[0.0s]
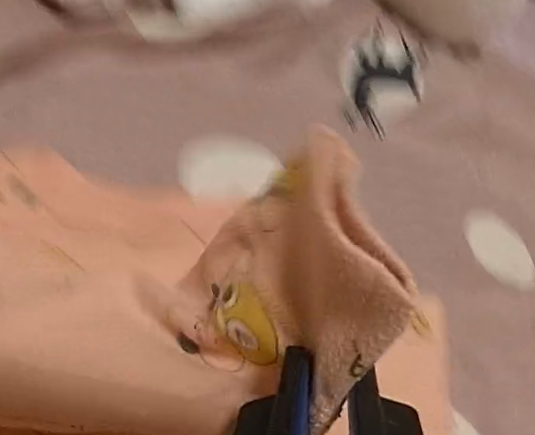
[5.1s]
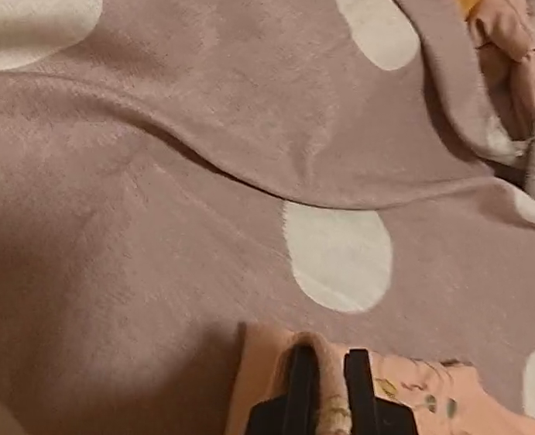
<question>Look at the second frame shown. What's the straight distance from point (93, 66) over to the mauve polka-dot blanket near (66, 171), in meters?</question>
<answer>0.038</answer>
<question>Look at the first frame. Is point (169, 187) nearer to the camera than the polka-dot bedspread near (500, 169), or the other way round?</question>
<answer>point (169, 187)</answer>
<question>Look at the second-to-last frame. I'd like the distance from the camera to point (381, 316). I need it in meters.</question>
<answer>0.098</answer>
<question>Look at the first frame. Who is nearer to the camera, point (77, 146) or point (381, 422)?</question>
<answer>point (381, 422)</answer>
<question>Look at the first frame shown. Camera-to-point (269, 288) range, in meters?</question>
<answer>0.131</answer>
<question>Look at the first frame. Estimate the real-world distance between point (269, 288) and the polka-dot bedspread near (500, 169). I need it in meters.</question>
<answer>0.289</answer>
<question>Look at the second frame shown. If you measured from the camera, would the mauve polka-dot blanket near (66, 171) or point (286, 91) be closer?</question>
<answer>mauve polka-dot blanket near (66, 171)</answer>
